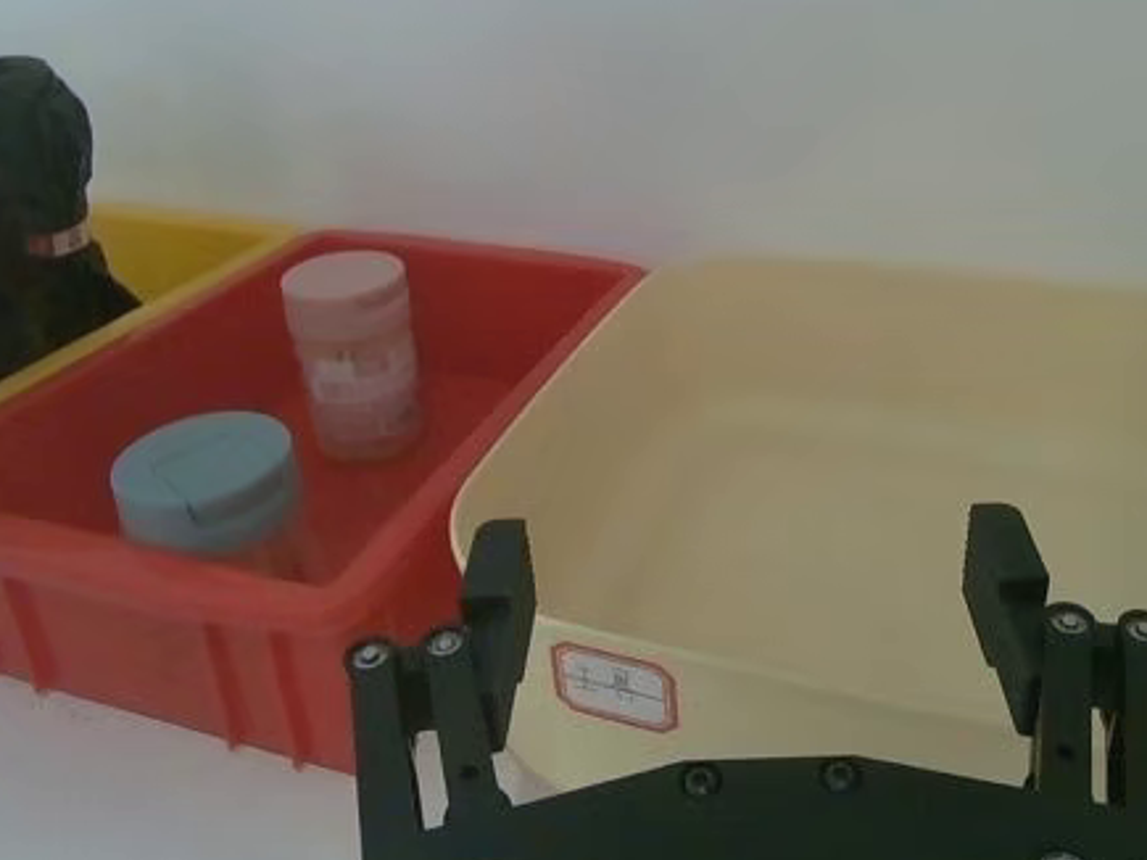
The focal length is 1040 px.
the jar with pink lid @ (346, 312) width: 4.4 centimetres
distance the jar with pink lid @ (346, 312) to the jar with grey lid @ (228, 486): 12.9 centimetres
